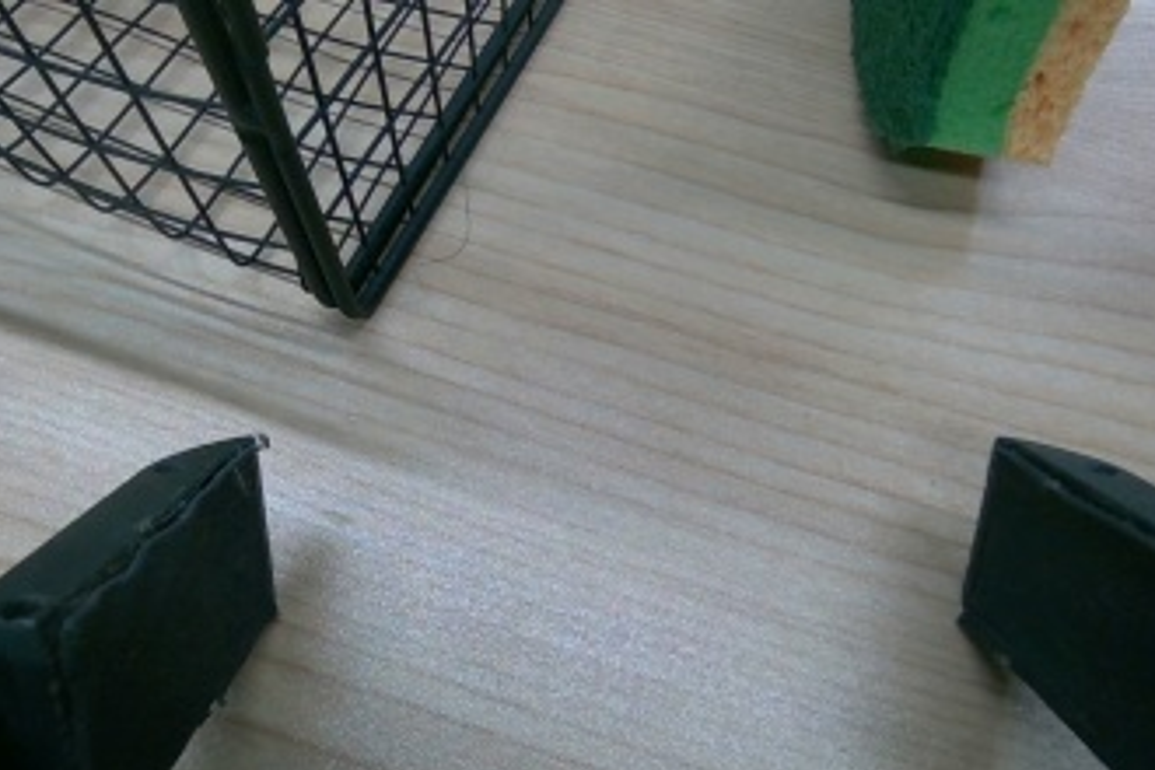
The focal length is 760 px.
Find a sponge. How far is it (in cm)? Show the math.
Position in the image: (971, 64)
Edges: (862, 82), (1083, 82)
Size in the image = 1083 - 862 = 221 px
Actual size ~ 3.5 cm
Depth = focal length * actual size / size in the image = 760 * 3.5 / 221 = 12.0 cm
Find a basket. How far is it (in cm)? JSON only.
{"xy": [267, 131], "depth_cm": 8.3}
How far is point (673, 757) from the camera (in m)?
0.09
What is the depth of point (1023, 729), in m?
0.09
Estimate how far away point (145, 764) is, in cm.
6.3
